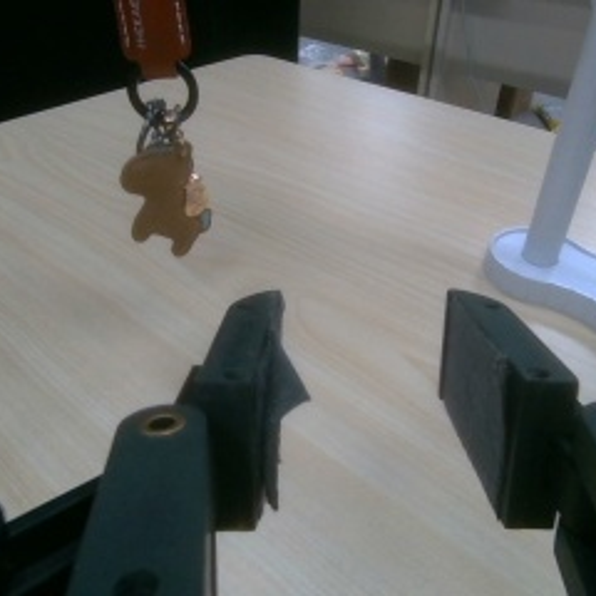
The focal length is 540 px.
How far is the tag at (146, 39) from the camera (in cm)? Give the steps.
Physical size ≈ 2.5 cm
Edges: (120, 39), (189, 39)
Size in pixels = 189 - 120 = 69 px
Depth = focal length * physical size / size in pixels = 540 * 2.5 / 69 = 19.6 cm
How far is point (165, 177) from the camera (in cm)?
22.0
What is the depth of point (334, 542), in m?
0.191
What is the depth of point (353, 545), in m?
0.190
